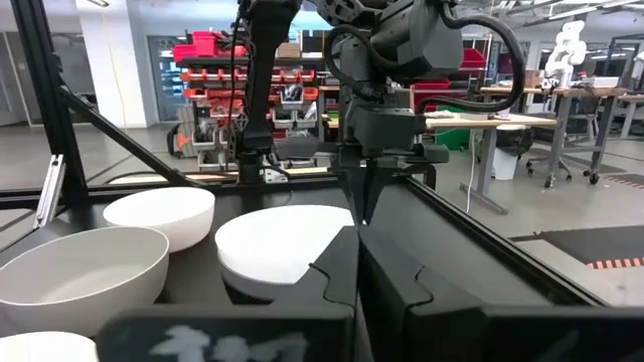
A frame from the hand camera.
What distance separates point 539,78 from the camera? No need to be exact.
About 3.28 m.
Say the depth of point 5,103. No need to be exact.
About 4.65 m.
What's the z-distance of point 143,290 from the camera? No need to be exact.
About 0.34 m.
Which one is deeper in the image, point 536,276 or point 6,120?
Point 6,120.
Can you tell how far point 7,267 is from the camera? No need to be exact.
About 0.34 m.
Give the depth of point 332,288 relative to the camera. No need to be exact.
About 0.06 m.
